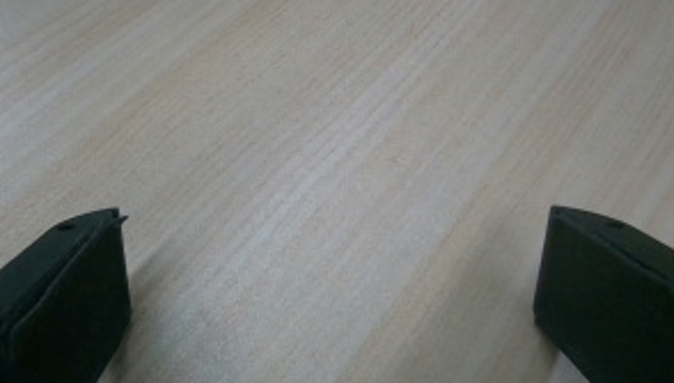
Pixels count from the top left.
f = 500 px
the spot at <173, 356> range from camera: 9.4 centimetres
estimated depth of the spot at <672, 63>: 14.3 centimetres
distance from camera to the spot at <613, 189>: 12.1 centimetres
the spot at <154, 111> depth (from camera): 12.2 centimetres
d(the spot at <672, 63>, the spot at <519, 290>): 8.5 centimetres
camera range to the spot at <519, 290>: 10.7 centimetres
